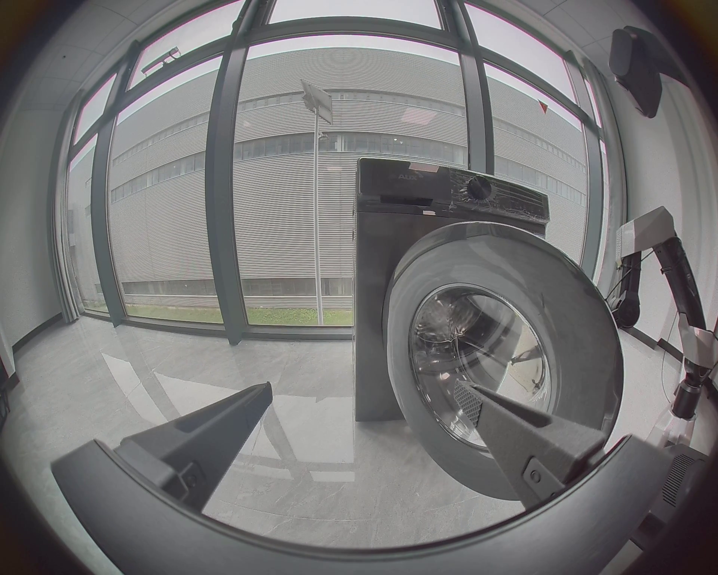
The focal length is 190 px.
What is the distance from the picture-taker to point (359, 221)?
412 millimetres

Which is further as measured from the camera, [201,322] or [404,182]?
[201,322]

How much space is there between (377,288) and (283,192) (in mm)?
858

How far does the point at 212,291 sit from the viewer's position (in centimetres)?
111.0

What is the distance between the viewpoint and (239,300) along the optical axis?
1098 millimetres

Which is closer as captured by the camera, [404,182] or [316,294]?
[404,182]

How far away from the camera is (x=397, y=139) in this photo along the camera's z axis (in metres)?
0.896

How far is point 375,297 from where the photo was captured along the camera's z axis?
46.9cm

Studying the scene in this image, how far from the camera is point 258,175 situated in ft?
3.018

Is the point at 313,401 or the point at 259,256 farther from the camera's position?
the point at 259,256

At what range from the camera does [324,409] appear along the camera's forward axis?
0.692m

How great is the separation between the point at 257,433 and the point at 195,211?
1.267 metres

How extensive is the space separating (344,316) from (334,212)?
629mm

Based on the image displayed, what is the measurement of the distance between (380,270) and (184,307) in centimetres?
151.8

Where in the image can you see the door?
(508,353)

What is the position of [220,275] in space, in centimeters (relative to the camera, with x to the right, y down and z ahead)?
(-76.1, -6.5, 93.3)

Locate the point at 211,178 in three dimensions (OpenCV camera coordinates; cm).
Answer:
(-75.6, -56.0, 76.7)

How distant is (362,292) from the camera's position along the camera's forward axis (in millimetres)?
465
